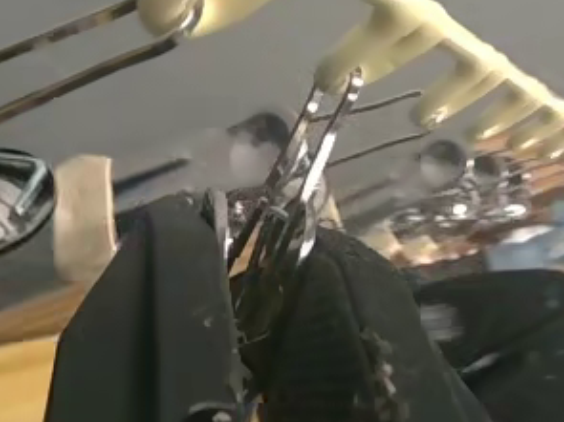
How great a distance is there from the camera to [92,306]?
7.2 cm

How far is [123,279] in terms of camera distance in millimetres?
74

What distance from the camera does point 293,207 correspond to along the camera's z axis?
0.09 meters

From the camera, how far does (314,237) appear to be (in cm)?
8.8

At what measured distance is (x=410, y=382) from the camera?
2.71 inches

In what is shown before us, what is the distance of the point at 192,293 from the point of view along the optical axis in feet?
0.24

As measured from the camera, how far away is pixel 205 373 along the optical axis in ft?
0.21

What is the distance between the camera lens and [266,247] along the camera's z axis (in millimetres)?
91
